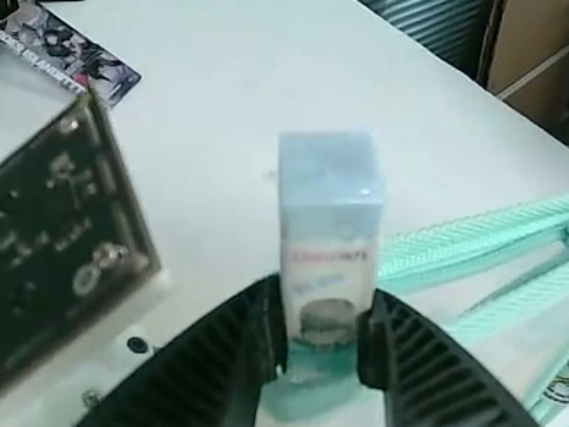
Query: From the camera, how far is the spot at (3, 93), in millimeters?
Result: 450mm
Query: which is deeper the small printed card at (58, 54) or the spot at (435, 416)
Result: the small printed card at (58, 54)
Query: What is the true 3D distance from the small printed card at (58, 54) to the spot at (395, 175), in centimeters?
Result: 25.1cm
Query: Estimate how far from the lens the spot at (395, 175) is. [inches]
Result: 17.0in
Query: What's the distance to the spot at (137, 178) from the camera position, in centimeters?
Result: 41.4cm
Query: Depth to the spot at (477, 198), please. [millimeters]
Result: 423mm
